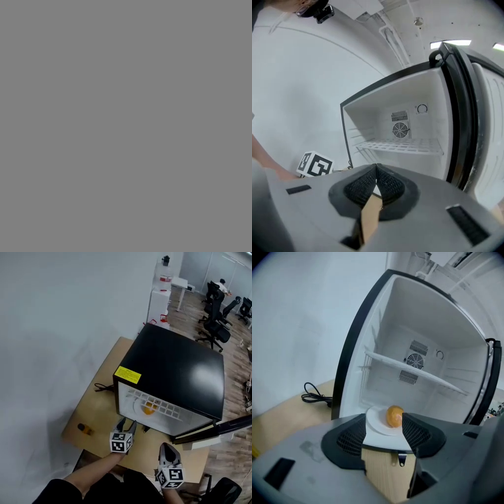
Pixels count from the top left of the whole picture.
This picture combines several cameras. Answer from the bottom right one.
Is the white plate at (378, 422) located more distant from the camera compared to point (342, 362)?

Yes

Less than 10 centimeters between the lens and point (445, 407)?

No

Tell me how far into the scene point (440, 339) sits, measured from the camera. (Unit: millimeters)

That's 236 millimeters.

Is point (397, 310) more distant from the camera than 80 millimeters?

Yes

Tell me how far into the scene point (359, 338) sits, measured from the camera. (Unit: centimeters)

11.4 centimeters, roughly.

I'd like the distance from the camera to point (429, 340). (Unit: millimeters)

Around 278 millimeters.

